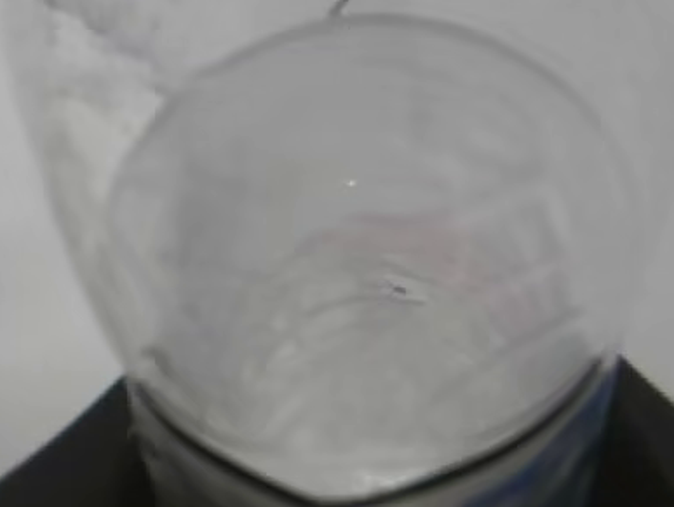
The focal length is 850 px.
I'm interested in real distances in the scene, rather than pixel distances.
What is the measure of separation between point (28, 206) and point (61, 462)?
1.264 feet

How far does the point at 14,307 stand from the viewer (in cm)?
38.2

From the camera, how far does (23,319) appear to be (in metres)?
0.377

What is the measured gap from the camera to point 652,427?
0.087 m

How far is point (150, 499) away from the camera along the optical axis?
0.301 ft

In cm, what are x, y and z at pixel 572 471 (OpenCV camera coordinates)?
(2.8, 2.5, 10.1)

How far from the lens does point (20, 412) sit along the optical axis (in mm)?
335

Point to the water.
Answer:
[368,366]

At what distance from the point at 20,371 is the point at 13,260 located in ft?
0.247

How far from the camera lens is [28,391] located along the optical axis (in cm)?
34.4

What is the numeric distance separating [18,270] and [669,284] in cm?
29.9

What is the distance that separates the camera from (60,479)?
8.2cm

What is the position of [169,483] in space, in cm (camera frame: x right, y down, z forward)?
(-1.8, 2.5, 9.7)

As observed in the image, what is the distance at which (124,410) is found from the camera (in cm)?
9.5
